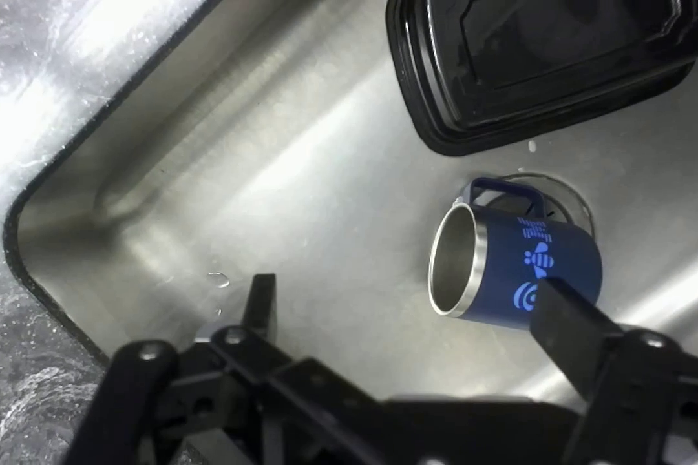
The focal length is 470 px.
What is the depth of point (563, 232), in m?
0.343
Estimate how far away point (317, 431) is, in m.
0.084
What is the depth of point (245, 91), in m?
0.385
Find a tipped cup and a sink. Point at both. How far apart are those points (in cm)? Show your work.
Tipped cup: pixel (507, 270), depth ≈ 32.8 cm
Sink: pixel (327, 212), depth ≈ 40.5 cm
Gap in the image plane ≈ 13.1 cm
Depth gap = 40.5 − 32.8 = 7.7 cm
Straight-line distance = √(gap in the image plane² + depth gap²) = √(13.1² + 7.7²) = 15.2 cm
